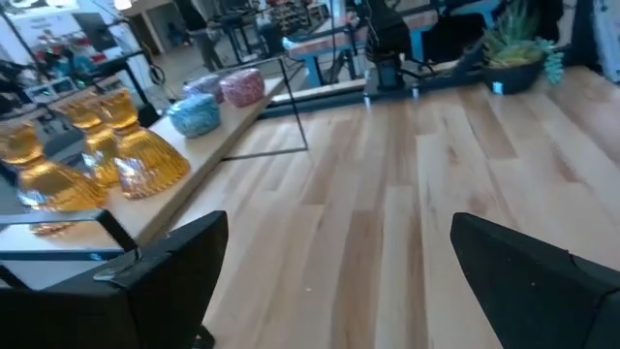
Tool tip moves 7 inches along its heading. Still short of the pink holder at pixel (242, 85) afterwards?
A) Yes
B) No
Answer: A) Yes
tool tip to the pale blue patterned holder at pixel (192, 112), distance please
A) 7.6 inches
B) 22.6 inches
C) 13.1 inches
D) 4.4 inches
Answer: C) 13.1 inches
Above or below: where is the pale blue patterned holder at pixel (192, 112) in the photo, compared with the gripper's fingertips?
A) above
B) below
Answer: A) above
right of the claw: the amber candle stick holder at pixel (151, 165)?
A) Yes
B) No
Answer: B) No
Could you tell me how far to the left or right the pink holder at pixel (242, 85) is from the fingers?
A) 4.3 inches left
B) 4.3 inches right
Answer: A) 4.3 inches left
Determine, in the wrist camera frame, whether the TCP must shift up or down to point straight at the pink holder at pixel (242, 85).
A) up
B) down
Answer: A) up
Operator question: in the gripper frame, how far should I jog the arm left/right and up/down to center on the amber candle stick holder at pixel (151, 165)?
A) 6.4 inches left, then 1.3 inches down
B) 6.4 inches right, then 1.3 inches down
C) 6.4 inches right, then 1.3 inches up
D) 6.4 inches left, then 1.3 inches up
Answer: A) 6.4 inches left, then 1.3 inches down
